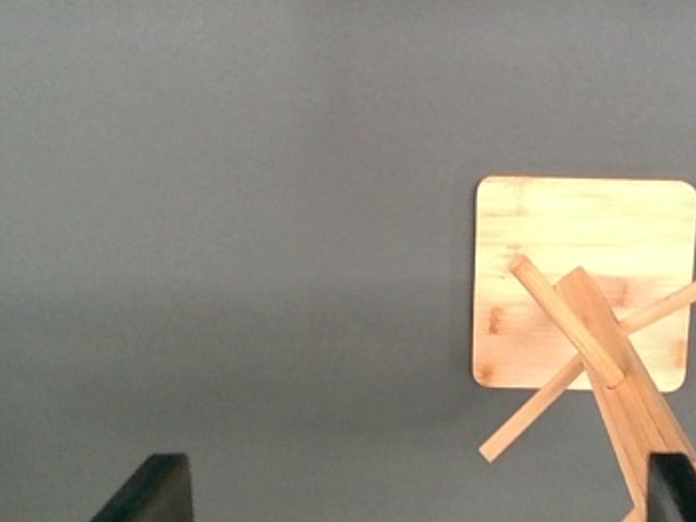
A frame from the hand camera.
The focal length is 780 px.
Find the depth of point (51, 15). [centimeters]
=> 59.6
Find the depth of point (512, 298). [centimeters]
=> 57.8
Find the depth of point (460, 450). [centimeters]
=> 62.1
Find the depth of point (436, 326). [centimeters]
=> 60.1
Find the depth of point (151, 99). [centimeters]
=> 59.8
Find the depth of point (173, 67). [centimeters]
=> 59.0
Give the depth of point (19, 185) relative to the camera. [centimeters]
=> 62.8
